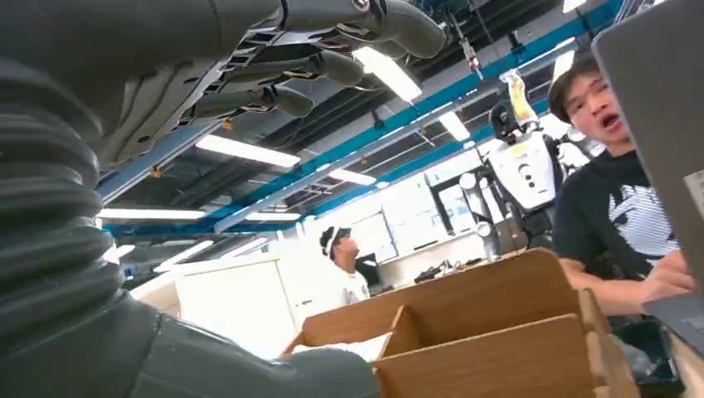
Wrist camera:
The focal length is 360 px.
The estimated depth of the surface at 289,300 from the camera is 61.0 cm.
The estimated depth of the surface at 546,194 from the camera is 149.8 cm.
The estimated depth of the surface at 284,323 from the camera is 58.2 cm.
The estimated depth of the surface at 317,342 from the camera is 27.9 cm.
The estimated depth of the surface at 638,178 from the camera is 75.0 cm.
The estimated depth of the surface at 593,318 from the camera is 13.7 cm.
